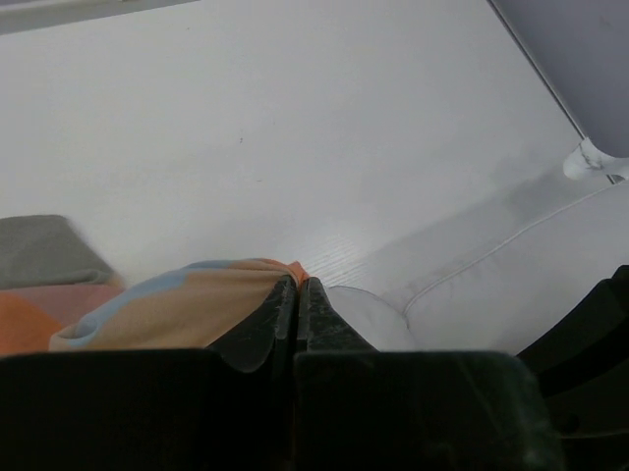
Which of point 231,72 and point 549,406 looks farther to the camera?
point 231,72

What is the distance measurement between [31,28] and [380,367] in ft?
1.71

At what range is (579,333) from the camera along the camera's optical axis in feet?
0.51

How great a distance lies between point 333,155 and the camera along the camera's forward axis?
1.420 feet

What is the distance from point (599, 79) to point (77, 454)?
2.357ft

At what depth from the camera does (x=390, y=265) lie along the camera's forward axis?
410 mm

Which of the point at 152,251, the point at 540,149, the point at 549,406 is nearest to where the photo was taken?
the point at 549,406

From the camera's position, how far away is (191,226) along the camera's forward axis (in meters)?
0.37

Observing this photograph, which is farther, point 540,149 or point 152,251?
point 540,149

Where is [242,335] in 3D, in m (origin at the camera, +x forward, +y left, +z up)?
(0.088, 0.017, -0.021)

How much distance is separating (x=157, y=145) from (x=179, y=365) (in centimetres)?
39.6

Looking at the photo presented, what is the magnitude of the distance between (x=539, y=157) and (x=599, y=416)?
0.45 m

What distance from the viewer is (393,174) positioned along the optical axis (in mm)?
445

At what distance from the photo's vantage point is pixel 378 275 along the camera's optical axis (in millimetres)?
403

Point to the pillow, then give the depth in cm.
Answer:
(511,270), 42.9 cm

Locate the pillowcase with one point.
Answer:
(167,306)

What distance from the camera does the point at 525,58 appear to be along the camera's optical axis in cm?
56.8

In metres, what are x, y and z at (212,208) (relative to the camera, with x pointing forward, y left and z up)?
(0.380, 0.103, 0.032)

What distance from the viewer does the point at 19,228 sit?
331 mm
